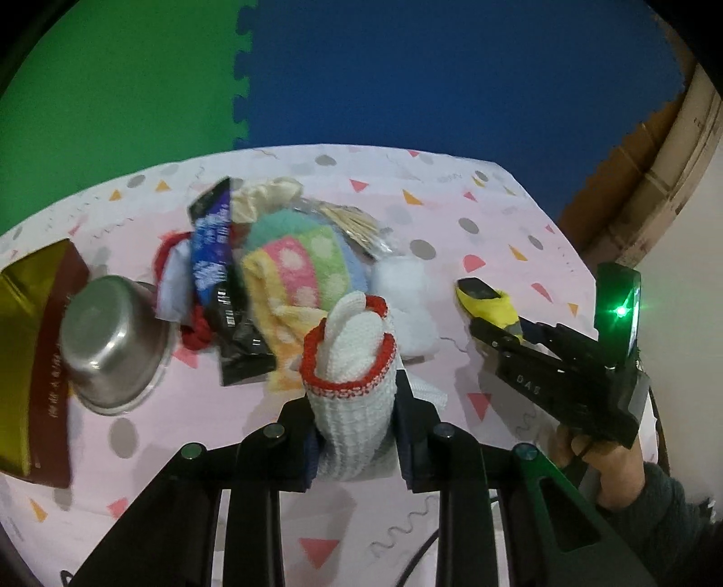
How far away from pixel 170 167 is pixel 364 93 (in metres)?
0.322

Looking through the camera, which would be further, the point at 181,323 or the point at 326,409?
the point at 181,323

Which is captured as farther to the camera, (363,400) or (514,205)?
(514,205)

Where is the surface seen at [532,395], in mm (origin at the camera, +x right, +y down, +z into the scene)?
(119, 62, 158)

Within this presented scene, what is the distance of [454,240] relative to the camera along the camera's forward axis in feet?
1.080

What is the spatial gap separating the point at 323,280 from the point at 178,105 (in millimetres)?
371

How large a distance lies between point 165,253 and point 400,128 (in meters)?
0.424

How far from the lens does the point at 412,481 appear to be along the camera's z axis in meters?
0.064

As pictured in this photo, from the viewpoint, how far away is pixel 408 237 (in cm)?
31.3

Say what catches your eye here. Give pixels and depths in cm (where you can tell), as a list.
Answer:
- white knitted glove [350,384]: 7.6 cm
- steel bowl [111,343]
- pink patterned tablecloth [452,203]: 38.1 cm

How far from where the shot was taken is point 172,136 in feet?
0.955

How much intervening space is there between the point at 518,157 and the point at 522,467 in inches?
28.20

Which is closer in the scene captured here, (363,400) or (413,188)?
(363,400)

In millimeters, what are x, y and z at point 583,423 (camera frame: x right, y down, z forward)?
(148, 78, 128)

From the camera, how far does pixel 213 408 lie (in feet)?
0.562

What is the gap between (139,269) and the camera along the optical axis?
217 mm

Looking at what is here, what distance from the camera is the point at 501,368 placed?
0.181m

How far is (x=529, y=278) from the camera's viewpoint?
0.326 m
